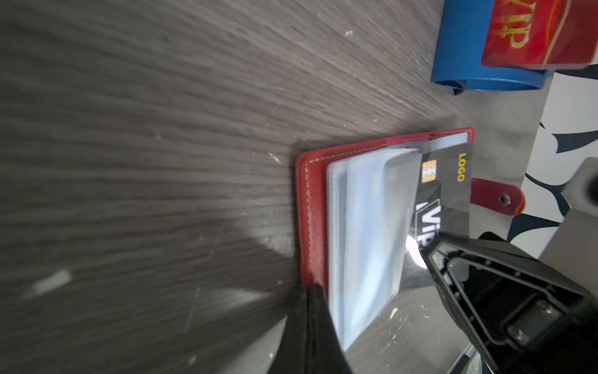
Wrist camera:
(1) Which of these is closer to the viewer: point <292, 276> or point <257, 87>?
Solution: Measured from the camera, the closer of point <292, 276> and point <257, 87> is point <257, 87>.
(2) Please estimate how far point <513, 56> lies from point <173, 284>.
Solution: The segment joining point <513, 56> and point <173, 284> has a length of 0.187 meters.
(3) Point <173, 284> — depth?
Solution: The camera is separated from point <173, 284> by 0.062 meters.
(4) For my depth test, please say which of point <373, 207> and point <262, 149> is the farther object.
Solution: In terms of distance to the camera, between point <373, 207> and point <262, 149> the larger belongs to point <373, 207>.
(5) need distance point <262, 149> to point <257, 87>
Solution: The distance from point <262, 149> to point <257, 87> is 0.018 meters.
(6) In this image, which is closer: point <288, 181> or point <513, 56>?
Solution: In the comparison between point <288, 181> and point <513, 56>, the closer to the camera is point <288, 181>.
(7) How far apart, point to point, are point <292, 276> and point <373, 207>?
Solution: distance from point <292, 276> to point <373, 207> is roughly 0.046 meters
